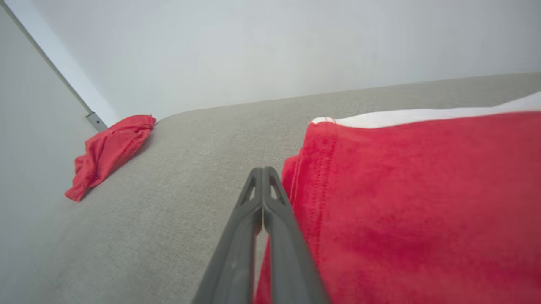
The z-distance from the camera to the surface at (96, 193) is 33.3 centimetres.
Measured from the camera, the surface at (296, 82) is 53.5 centimetres away.
The surface at (45, 261) and the surface at (132, 28) are 68.7 centimetres apart.
Looking through the camera, the surface at (132, 28) is about 62.8 centimetres away.
The surface at (45, 261) sits deeper in the scene than the surface at (119, 259), by 5.1 centimetres.
Measured point to point, the surface at (96, 193) and the surface at (119, 259) are 18.8 centimetres apart.
The camera sees the surface at (360, 98) at a depth of 28.0 centimetres.
